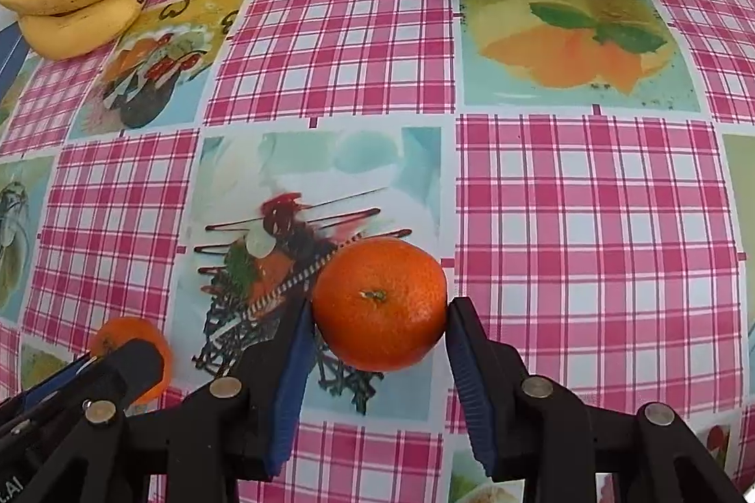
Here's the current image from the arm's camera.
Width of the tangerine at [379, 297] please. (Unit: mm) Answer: About 37 millimetres
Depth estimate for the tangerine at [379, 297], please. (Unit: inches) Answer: About 4.3 inches
